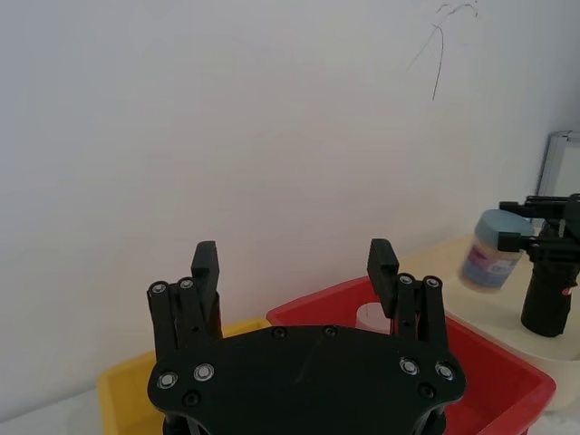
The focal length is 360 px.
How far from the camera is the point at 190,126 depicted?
15.69 inches

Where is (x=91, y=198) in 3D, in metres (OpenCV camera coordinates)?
(-0.206, -0.024, 0.368)

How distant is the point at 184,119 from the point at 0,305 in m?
0.265

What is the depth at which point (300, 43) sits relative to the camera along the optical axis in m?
0.439

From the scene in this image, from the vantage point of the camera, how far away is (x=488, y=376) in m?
0.369

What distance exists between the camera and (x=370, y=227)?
59.9 cm

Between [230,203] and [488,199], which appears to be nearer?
[230,203]

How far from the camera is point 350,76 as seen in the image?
492 mm

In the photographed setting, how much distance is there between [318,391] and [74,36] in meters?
0.372

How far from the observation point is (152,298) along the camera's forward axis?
138mm

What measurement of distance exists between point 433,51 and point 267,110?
30.9cm

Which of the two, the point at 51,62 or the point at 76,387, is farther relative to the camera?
the point at 76,387

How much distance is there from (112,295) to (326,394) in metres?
0.381

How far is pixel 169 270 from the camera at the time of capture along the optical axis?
43.5 centimetres

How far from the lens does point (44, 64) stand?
31.6 cm

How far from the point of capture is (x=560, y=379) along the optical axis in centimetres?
34.3

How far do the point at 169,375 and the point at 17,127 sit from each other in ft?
1.084

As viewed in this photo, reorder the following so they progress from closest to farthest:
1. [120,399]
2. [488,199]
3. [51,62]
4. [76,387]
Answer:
[51,62] → [120,399] → [76,387] → [488,199]

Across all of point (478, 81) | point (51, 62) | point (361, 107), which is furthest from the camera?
point (478, 81)

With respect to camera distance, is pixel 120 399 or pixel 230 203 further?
pixel 230 203

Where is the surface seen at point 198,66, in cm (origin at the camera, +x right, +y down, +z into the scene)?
(-9.9, -16.8, 38.5)

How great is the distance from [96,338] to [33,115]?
25.0cm

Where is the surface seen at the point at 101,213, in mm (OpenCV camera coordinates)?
(-200, -9, 377)
